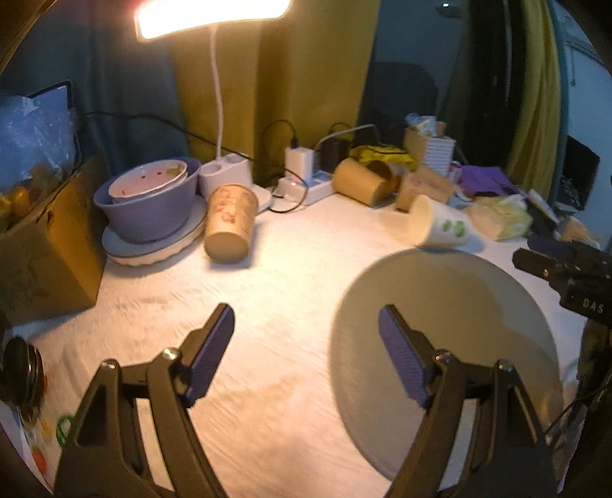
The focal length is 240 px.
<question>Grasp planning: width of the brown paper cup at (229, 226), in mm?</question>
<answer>About 56mm</answer>
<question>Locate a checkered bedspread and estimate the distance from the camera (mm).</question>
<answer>Can't see any checkered bedspread</answer>
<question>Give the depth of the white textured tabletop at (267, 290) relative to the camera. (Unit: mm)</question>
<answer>About 241mm</answer>
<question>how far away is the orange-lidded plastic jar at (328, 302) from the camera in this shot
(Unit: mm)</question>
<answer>Not visible</answer>
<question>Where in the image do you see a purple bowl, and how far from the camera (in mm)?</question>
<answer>(149, 214), 231mm</answer>
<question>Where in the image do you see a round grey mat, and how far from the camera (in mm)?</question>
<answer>(451, 318), 208mm</answer>
